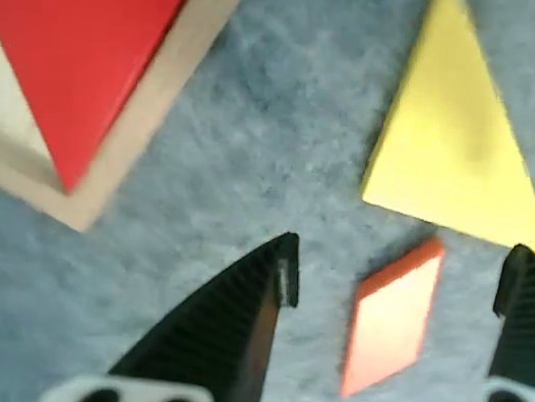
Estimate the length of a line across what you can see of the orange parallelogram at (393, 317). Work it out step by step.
True size ≈ 2.7 cm
Edges: (353, 308), (427, 326)
Size in pixels = √((427 − 353)² + (326 − 308)²) = 76 px
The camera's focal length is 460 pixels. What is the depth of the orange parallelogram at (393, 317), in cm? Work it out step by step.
Distance from the camera = focal length × true size ÷ size in pixels = 460 × 2.7 ÷ 76 = 16.3 cm
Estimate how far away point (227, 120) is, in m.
0.143
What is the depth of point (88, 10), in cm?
12.2
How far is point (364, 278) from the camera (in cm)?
16.3
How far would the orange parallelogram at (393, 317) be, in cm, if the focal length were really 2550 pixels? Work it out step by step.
Distance from the camera = focal length × true size ÷ size in pixels = 2550 × 2.7 ÷ 76 = 90.6 cm
